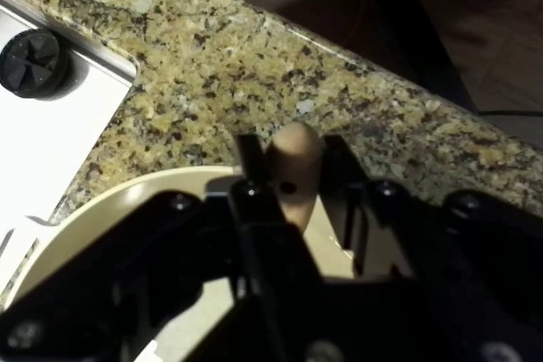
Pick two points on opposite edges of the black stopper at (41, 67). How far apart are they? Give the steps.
Actual span ~ 8.5 cm
Endpoints: (4, 47), (64, 80)
Apparent span = sqrt((64 - 4)**2 + (80 - 47)**2) = 68 px
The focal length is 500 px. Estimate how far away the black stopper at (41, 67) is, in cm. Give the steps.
Distance = focal length * actual span / apparent span = 500 * 8.5 / 68 = 62.5 cm
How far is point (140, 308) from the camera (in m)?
0.10
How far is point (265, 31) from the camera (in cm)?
40.2
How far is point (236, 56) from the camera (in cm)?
40.2
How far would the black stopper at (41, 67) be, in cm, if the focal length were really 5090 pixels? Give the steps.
Distance = focal length * actual span / apparent span = 5090 * 8.5 / 68 = 636.2 cm
